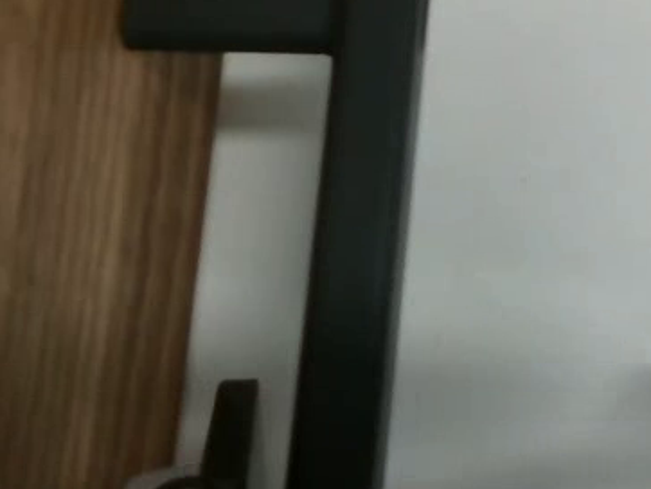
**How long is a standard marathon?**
A standard marathon is about 42.2 kilometres long.

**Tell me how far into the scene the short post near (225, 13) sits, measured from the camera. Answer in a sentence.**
The range from the camera to the short post near (225, 13) is 185mm.

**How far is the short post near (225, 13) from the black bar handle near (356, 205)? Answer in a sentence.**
The Euclidean distance from the short post near (225, 13) to the black bar handle near (356, 205) measures 41mm.

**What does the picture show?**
A blurry close-up shows a long dark bar with a piece sticking out to the left, in front of a pale surface and brown wood grain.

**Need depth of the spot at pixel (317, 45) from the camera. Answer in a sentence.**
The spot at pixel (317, 45) is at a depth of 183mm.

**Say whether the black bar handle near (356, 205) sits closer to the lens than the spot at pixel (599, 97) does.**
Yes

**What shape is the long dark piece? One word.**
Straight

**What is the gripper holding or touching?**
It doesn't appear to be holding anything, and no contact is clearly visible.

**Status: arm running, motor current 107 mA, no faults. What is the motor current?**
The motor current is 107 mA.

